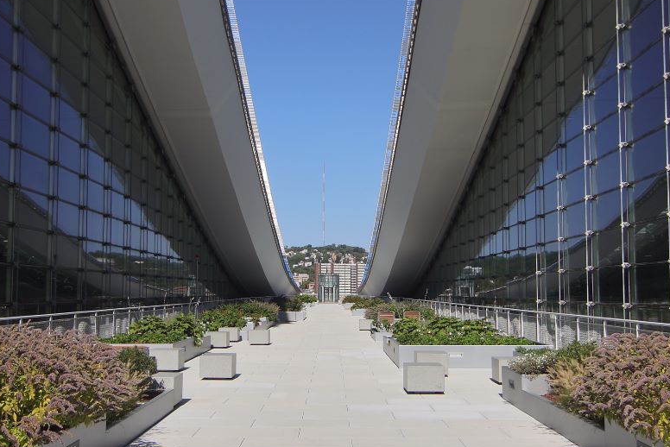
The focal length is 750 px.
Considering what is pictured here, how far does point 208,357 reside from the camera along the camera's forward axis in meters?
15.1

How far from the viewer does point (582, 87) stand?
1963cm

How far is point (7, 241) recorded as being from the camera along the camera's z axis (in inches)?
640

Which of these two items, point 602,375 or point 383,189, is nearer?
point 602,375

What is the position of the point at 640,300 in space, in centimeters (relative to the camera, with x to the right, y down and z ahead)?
(630, 161, 1554)

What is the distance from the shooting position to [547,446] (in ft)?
28.7

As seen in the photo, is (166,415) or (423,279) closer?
(166,415)

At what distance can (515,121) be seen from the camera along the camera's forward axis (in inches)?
1020

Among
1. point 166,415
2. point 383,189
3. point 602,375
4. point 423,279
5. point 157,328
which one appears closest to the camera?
point 602,375

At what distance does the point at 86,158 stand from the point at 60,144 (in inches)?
75.4

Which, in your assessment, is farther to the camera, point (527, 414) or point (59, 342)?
point (527, 414)

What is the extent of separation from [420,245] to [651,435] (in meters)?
37.0

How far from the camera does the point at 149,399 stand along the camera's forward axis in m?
10.3

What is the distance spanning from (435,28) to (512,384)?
14.7m

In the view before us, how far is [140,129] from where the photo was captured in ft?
89.5

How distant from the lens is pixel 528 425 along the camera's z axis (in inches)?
396

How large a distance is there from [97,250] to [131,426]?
1432 centimetres

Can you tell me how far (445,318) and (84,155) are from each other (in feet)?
36.8

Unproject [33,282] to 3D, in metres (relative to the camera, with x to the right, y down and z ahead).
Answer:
(-7.10, 1.41, 17.50)

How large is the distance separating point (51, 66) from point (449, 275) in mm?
24484

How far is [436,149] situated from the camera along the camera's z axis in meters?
30.4

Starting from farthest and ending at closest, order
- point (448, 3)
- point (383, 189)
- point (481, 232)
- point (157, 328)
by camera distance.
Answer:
point (383, 189), point (481, 232), point (448, 3), point (157, 328)

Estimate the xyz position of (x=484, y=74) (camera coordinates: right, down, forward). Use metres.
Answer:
(5.03, -4.98, 25.48)
